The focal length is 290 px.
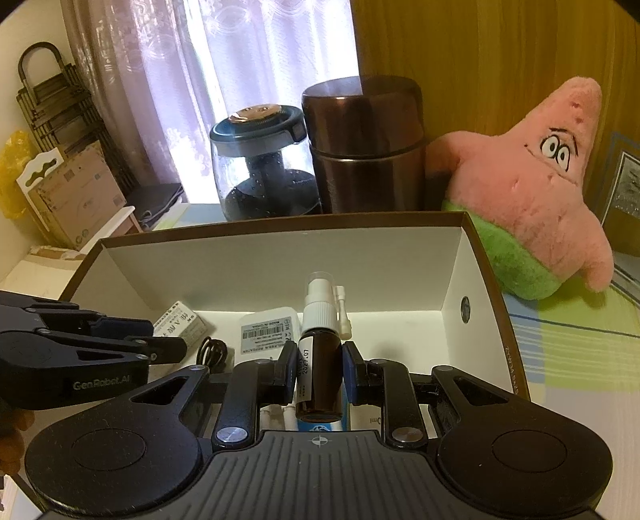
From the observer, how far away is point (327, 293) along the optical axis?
0.522 ft

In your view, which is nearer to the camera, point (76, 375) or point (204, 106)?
point (76, 375)

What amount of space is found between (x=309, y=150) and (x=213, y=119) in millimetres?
1226

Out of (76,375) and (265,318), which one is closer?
(76,375)

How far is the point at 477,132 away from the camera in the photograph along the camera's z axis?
27.1 centimetres

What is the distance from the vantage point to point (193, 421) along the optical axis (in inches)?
2.67

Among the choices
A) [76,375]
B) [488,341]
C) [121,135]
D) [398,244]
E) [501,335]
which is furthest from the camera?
[121,135]

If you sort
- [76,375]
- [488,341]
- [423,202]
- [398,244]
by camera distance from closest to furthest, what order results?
[76,375], [488,341], [398,244], [423,202]

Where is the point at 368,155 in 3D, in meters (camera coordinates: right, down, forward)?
(0.041, -0.102, 0.235)

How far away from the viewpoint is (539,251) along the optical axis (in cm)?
20.7

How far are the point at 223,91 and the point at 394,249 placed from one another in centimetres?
132.6

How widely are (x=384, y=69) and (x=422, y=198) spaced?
0.149 m

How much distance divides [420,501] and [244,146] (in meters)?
0.294

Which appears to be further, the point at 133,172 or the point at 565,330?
the point at 133,172

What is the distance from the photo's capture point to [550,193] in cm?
19.0

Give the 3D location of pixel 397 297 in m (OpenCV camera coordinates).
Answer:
(0.071, 0.018, 0.268)

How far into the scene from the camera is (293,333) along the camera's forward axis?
243 mm

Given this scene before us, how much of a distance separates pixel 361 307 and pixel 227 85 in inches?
51.18

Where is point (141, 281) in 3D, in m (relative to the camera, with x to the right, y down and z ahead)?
(-0.196, 0.004, 0.288)

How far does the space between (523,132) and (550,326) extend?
19.7 centimetres

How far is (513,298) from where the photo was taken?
27.1 cm

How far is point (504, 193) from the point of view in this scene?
0.700ft

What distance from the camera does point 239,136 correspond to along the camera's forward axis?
260mm
